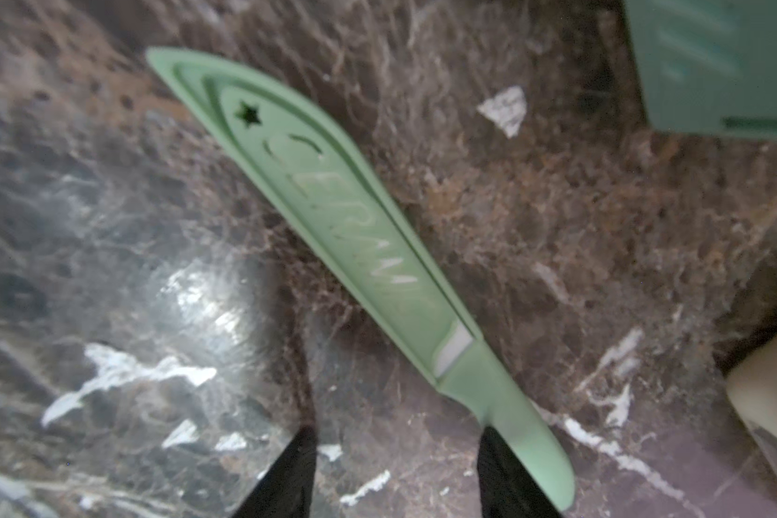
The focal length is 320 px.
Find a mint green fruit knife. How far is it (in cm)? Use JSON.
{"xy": [287, 144], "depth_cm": 6.1}
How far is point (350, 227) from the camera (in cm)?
7.1
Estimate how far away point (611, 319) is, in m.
0.098
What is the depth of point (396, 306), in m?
0.081
